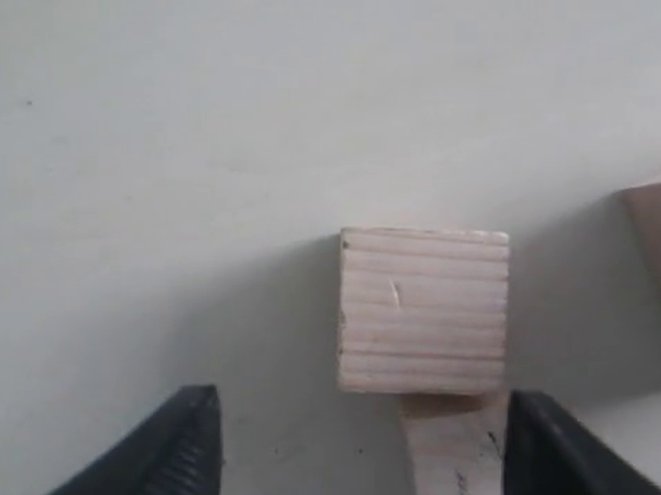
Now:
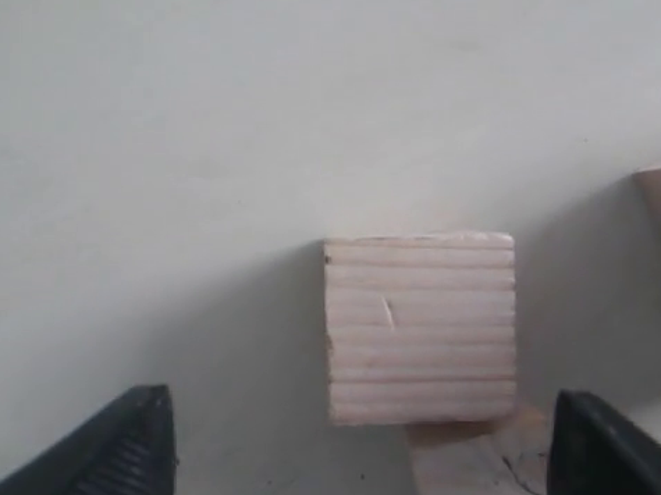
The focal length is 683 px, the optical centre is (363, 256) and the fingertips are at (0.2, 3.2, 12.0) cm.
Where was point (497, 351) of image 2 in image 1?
[489, 334]
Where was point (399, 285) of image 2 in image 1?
[406, 271]
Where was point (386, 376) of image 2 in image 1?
[390, 350]
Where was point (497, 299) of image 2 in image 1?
[492, 289]
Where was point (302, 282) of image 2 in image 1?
[318, 272]
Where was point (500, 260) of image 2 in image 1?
[496, 255]
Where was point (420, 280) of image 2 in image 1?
[425, 267]
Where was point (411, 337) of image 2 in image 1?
[414, 317]
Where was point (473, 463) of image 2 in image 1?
[461, 436]
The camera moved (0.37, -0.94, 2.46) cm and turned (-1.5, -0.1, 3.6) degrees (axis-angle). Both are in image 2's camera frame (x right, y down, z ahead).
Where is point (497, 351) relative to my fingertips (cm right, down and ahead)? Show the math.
In image 1: (489, 334)
Lens distortion: small
Without the rotation = (489, 334) rotated by (1.5, 0.1, -3.6) degrees = (494, 308)
Shift in y = 308 - 351 = -43 px
Pixels from centre = 308 - 256 = 52 px
Depth = (focal length · move down - pixels from centre · move ahead) / shift = (683 · (-0.94) - 52 · 2.46) / (-43) = (-642.02 - 127.92) / (-43) = -769.94 / (-43) = 17.9 cm
Right of the camera = (x - centre x) · depth / focal length = (497 - 363) · 17.9 / 683 = 3.5 cm
Down from the camera = (y - centre y) · depth / focal length = (351 - 256) · 17.9 / 683 = 2.5 cm
From the fingertips = (right, down, depth) - fingertips = (3.5, 2.5, 17.9) - (0.2, 3.2, 12.0) = (3.3, -0.7, 5.9) cm
If I closed now, would that point be between the fingertips? no
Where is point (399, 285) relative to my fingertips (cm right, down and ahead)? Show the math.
In image 1: (406, 271)
Lens distortion: small
Without the rotation = (406, 271) rotated by (1.5, 0.1, -3.6) degrees = (407, 250)
Shift in y = 250 - 285 = -35 px
Pixels from centre = 250 - 256 = -6 px
Depth = (focal length · move down - pixels from centre · move ahead) / shift = (683 · (-0.94) - (-6) · 2.46) / (-35) = (-642.02 - (-14.76)) / (-35) = -627.26 / (-35) = 17.9 cm
Right of the camera = (x - centre x) · depth / focal length = (399 - 363) · 17.9 / 683 = 0.9 cm
Down from the camera = (y - centre y) · depth / focal length = (285 - 256) · 17.9 / 683 = 0.8 cm
From the fingertips = (right, down, depth) - fingertips = (0.9, 0.8, 17.9) - (0.2, 3.2, 12.0) = (0.7, -2.4, 5.9) cm
If I closed now, would that point be between the fingertips? no
